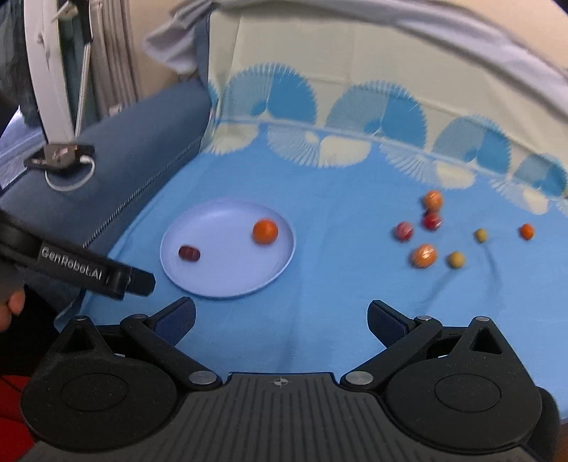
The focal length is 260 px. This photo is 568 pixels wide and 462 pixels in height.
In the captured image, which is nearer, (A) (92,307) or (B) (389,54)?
(A) (92,307)

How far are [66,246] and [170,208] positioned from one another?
0.380 metres

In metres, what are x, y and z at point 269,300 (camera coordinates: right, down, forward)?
(-0.016, 0.078, 0.328)

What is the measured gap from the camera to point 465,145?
57.4 cm

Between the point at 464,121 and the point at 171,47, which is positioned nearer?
the point at 464,121

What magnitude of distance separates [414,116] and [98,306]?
78.6 cm

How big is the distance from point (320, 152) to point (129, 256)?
1.576ft

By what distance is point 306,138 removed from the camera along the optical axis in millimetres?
656

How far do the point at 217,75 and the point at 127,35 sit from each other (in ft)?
1.879

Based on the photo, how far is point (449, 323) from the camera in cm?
28.6

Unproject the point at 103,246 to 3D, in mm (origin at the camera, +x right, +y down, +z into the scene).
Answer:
(-288, 13, 359)

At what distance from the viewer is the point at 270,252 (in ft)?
1.257

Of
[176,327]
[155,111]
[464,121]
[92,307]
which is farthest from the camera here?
[464,121]

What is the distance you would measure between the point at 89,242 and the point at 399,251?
486mm

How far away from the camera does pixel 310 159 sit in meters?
0.599

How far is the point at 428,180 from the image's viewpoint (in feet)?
1.769

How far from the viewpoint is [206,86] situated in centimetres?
64.9

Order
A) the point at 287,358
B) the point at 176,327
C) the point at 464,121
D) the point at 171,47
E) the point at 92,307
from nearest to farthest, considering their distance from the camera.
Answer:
the point at 176,327 → the point at 287,358 → the point at 92,307 → the point at 464,121 → the point at 171,47

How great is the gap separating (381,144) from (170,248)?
0.566m

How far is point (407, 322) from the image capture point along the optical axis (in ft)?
0.301

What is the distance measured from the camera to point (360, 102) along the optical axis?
0.597m

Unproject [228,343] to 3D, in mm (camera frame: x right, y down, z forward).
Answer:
(-62, 120, 284)

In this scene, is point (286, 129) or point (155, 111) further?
point (286, 129)
